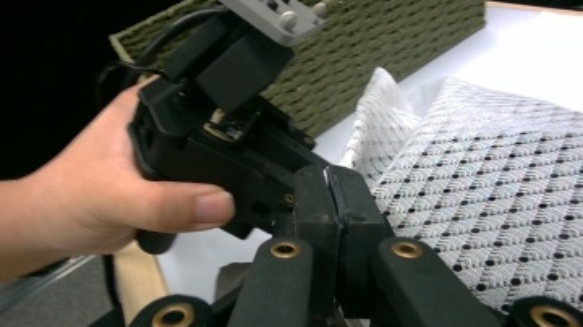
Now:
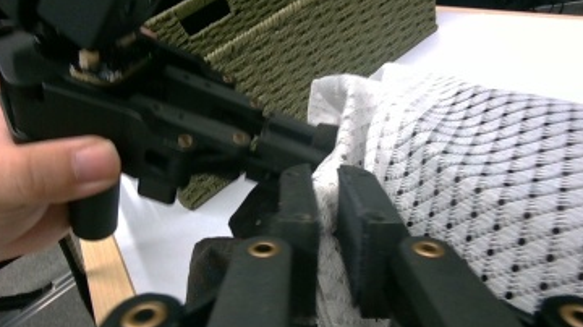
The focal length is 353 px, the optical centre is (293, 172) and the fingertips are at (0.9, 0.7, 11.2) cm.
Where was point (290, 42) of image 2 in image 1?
[335, 32]
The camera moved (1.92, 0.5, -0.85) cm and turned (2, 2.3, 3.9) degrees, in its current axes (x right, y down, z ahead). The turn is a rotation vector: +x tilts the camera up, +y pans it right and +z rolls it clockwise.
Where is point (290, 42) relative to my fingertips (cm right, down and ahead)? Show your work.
Match in image 1: (335, 32)
Lens distortion: small
Corrected for the turn = (335, 32) rotated by (-2, -2.3, -3.9) degrees = (311, 45)
Shift in x = 311 - 290 = 21 px
Pixels from centre = 311 - 293 = 18 px
Depth = (focal length · move right - pixels from centre · move ahead) / shift = (353 · 1.92 - 18 · (-0.85)) / 21 = (677.76 - (-15.3)) / 21 = 693.06 / 21 = 33.0 cm
Right of the camera = (x - centre x) · depth / focal length = (290 - 293) · 33.0 / 353 = -0.3 cm
Down from the camera = (y - centre y) · depth / focal length = (42 - 172) · 33.0 / 353 = -12.2 cm
Offset = (right, down, depth) - fingertips = (-0.3, -12.2, 33.0) - (0.9, 0.7, 11.2) = (-1.2, -12.9, 21.8) cm
Is that point where the fingertips would close? no
